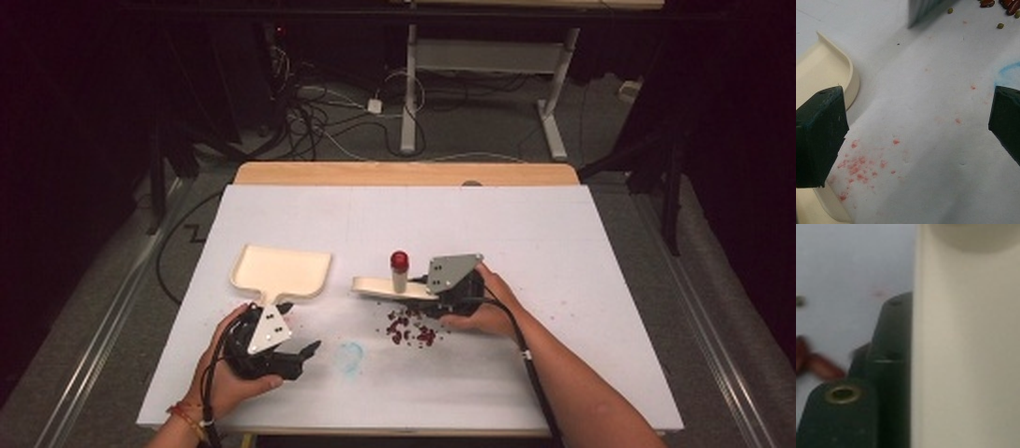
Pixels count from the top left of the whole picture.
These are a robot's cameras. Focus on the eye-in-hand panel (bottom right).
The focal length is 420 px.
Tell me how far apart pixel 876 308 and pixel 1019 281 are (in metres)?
0.085

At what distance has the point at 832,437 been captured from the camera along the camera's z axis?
0.212ft

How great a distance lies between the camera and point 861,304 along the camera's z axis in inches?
6.49

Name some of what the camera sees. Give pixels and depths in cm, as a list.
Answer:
- brush handle (993, 406): 7.5 cm

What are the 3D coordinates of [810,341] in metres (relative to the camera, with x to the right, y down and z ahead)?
(-0.034, 0.002, 0.152)

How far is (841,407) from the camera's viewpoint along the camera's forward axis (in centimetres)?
7.1

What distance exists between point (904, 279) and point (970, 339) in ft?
0.320

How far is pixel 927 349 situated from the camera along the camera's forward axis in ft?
0.269

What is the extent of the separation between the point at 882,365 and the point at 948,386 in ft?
0.047

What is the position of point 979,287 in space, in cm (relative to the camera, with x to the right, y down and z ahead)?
(1.5, -1.0, 8.8)

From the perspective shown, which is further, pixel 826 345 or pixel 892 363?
pixel 826 345

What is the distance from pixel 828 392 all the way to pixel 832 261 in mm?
105

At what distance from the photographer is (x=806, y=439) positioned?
64 millimetres

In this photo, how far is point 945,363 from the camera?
8.0 centimetres

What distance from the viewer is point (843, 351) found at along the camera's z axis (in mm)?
153

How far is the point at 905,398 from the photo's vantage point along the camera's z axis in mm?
81
